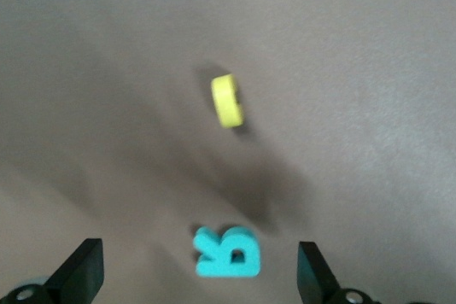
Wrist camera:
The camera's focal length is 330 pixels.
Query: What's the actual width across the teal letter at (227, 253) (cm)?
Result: Around 3.2 centimetres
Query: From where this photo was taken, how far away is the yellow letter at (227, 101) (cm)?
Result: Around 14.2 centimetres
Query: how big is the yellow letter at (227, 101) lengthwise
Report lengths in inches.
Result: Around 0.9 inches
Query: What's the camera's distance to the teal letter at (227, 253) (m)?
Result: Around 0.174 metres
